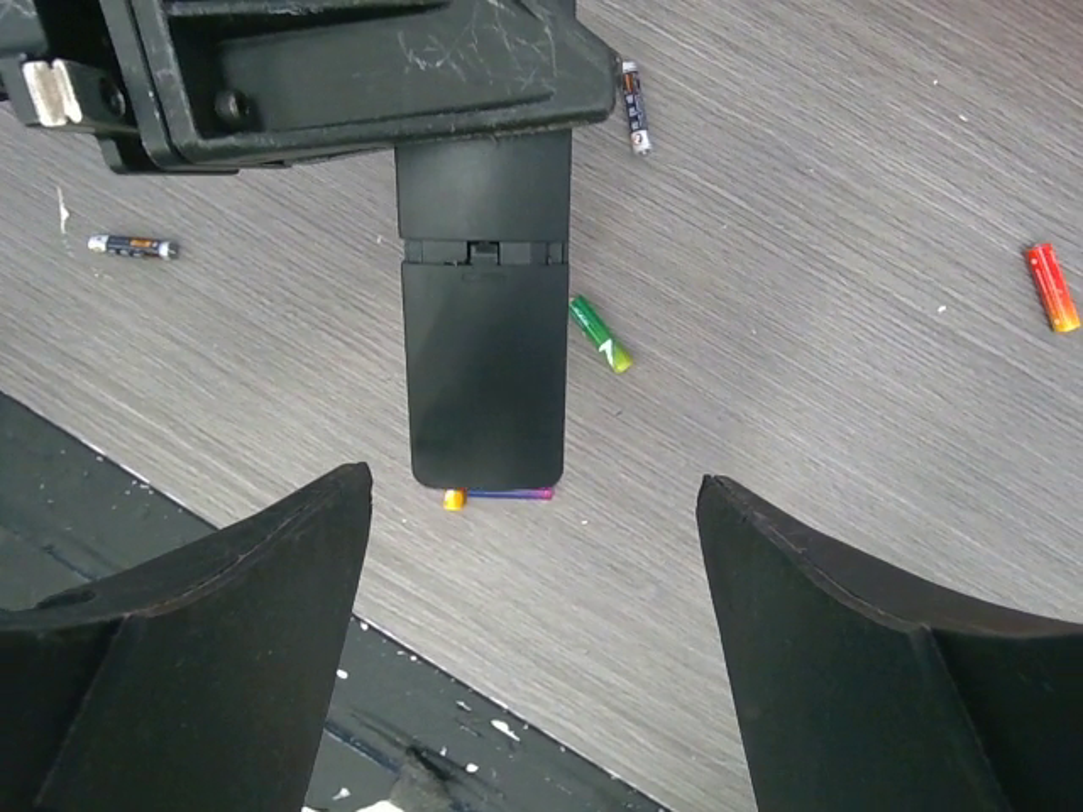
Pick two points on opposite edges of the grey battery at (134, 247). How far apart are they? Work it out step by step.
Physical span ~ 4.5 cm
Opposite edges: (88, 243), (177, 251)
Span in the image = sqrt((177 - 88)**2 + (251 - 243)**2) = 89 px
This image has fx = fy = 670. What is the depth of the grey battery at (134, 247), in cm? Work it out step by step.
Depth = focal length * physical span / span in the image = 670 * 4.5 / 89 = 33.9 cm
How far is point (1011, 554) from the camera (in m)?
0.326
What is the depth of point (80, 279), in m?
0.342
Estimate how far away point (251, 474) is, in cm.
34.5
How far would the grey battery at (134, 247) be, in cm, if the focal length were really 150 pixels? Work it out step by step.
Depth = focal length * physical span / span in the image = 150 * 4.5 / 89 = 7.6 cm
